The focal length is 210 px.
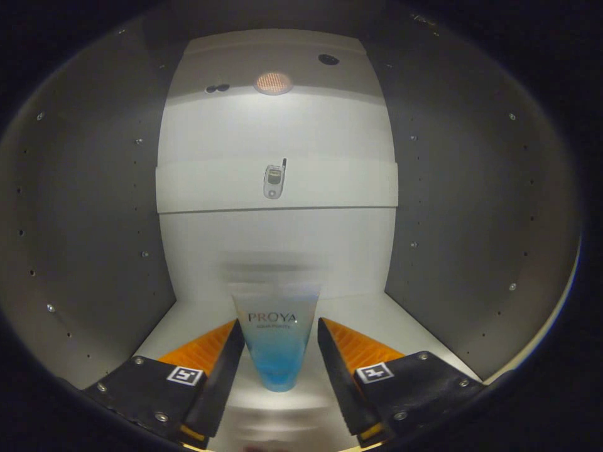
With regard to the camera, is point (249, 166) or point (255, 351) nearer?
point (255, 351)

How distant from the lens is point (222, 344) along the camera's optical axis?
0.328 feet

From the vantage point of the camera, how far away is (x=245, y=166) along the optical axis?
0.25m

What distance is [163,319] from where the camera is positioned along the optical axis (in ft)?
0.69

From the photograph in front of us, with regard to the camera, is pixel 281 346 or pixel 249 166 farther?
pixel 249 166

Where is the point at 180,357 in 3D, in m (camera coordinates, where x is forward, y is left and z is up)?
(0.075, 0.064, -0.082)

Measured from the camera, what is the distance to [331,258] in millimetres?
285

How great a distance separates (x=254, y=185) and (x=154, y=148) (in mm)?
161

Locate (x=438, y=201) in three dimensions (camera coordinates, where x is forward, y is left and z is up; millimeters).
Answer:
(198, -157, 33)

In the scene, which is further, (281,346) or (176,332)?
(176,332)

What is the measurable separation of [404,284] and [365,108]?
308 mm

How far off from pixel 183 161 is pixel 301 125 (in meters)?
0.17

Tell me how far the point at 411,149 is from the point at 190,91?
13.26 inches

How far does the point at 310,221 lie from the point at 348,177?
3.41 inches

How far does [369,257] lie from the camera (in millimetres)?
295

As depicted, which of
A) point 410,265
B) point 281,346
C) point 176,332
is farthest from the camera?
point 410,265

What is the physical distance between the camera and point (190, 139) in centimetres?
23.0

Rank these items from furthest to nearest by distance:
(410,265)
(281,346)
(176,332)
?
(410,265) → (176,332) → (281,346)

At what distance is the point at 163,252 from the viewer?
24.6 cm

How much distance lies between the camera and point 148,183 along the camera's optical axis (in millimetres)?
209

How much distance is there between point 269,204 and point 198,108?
19.7cm

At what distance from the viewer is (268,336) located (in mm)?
106

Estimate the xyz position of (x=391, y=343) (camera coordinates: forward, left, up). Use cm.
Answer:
(18.6, -10.9, -15.5)
